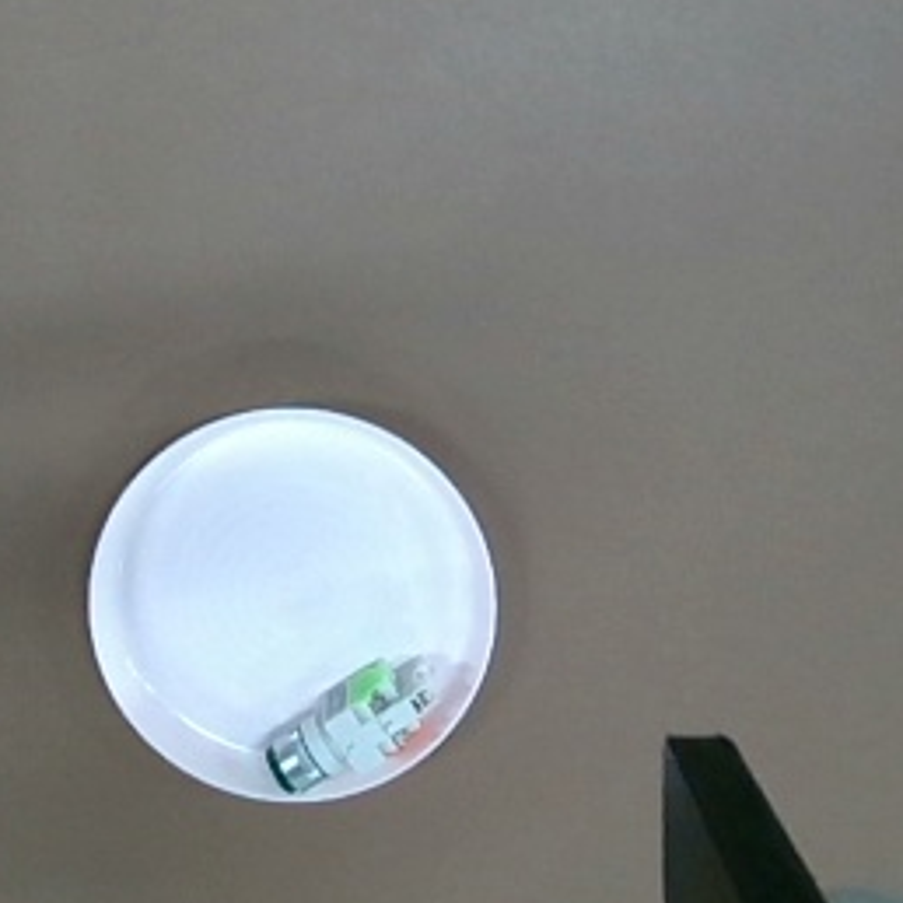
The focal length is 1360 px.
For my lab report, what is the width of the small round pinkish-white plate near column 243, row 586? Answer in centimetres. 18
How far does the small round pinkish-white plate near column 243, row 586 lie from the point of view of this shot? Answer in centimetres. 63
